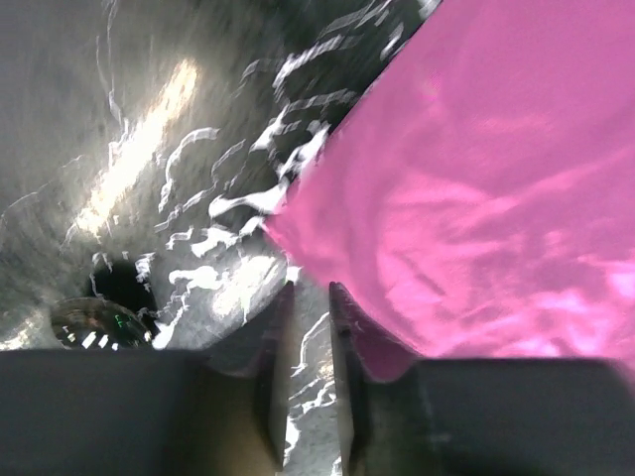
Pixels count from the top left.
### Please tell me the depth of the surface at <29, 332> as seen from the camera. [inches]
about 6.9 inches

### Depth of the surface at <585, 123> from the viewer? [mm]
about 166 millimeters

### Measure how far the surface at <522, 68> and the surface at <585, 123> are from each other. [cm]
about 4.0 centimeters

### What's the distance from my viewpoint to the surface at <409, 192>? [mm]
about 170 millimeters

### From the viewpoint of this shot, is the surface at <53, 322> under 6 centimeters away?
no

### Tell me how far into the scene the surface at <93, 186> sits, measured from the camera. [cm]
about 15.4 centimeters

